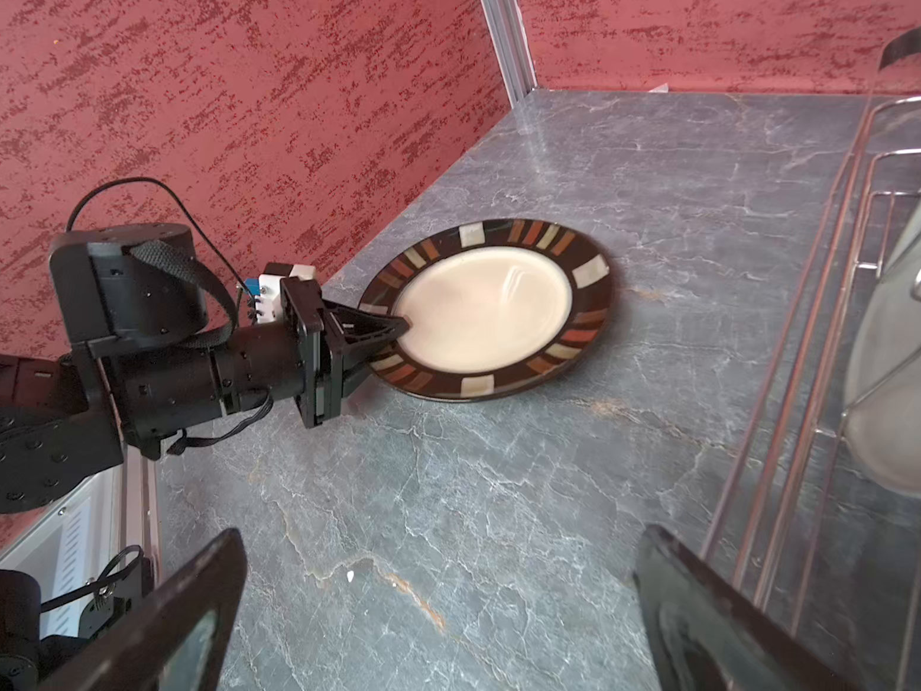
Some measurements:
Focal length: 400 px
Input: How should I move, left or right, to get my gripper in line with the dark-rimmed striped plate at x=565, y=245?
Output: Right.
Input: How far does the TCP still need to travel forward to reach the level of the dark-rimmed striped plate?
Output: Approximately 29.5 centimetres.
